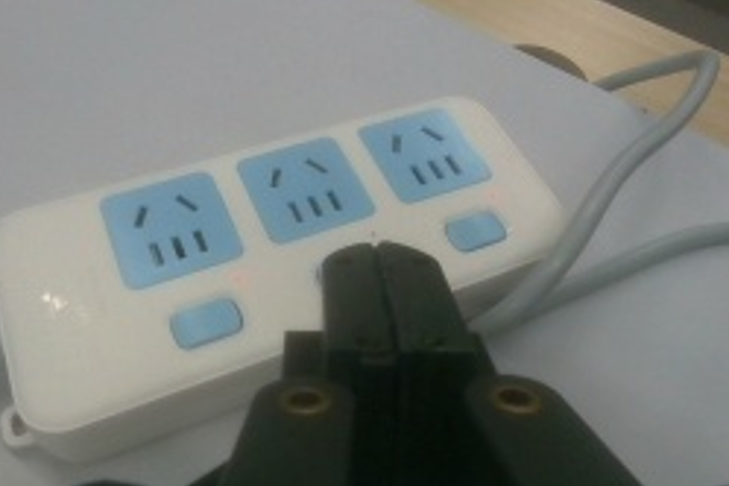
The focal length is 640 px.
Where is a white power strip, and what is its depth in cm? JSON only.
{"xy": [156, 270], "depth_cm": 17.5}
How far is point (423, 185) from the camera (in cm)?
19.8
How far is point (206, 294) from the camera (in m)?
0.173
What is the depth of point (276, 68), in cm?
26.7
